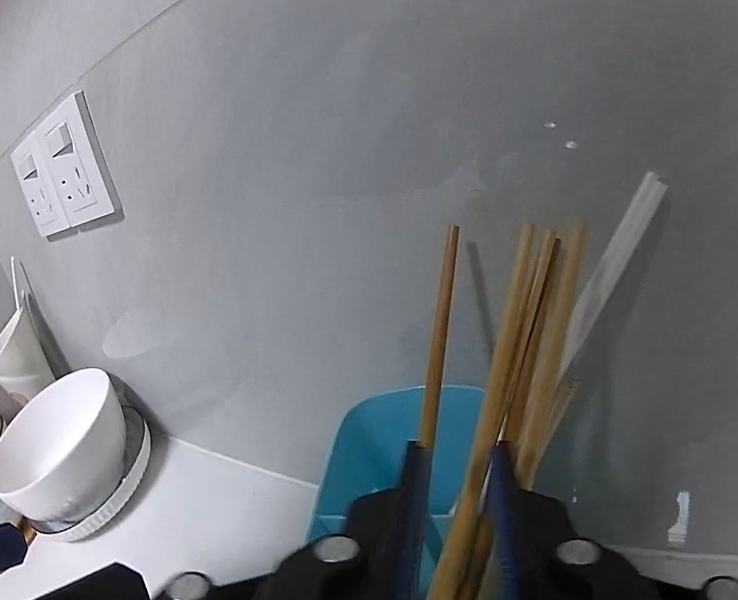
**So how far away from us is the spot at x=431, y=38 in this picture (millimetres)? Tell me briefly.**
Roughly 143mm.

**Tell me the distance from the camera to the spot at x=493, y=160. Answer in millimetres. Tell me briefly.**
Roughly 155mm from the viewpoint.

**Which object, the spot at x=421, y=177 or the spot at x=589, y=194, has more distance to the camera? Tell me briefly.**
The spot at x=421, y=177 is further away.

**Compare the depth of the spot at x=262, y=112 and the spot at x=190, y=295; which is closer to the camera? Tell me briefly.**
the spot at x=262, y=112

